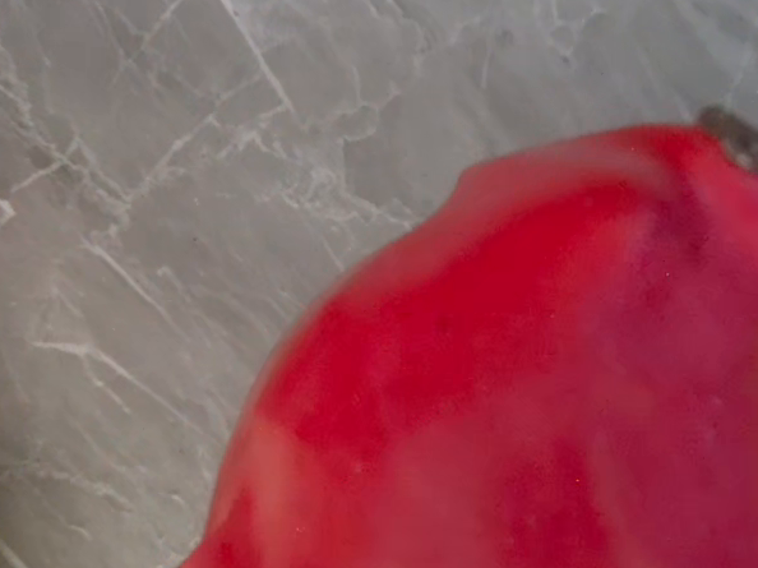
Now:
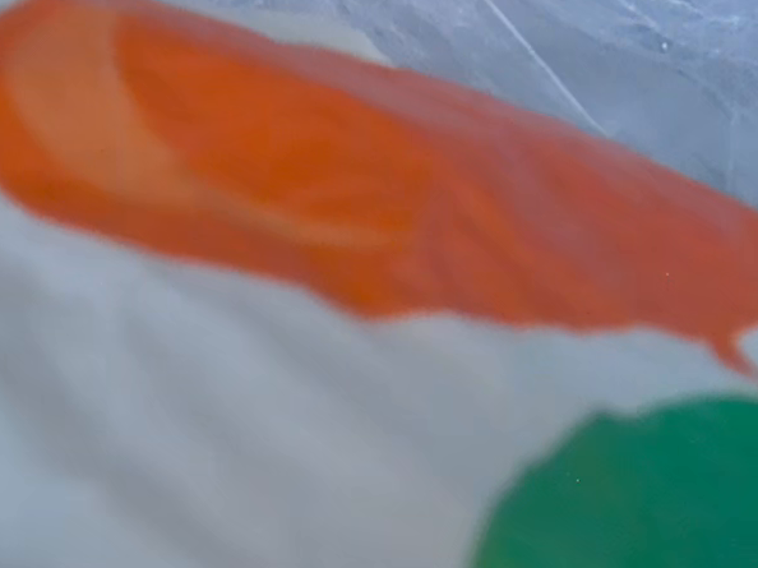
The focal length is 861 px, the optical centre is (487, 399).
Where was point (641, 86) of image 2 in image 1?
out of view
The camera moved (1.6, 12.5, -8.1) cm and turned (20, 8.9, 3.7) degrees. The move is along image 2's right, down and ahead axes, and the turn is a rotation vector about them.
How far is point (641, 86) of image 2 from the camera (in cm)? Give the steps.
Match in image 1: out of view, so can't triangulate
Depth by eye ~ 24.3 cm
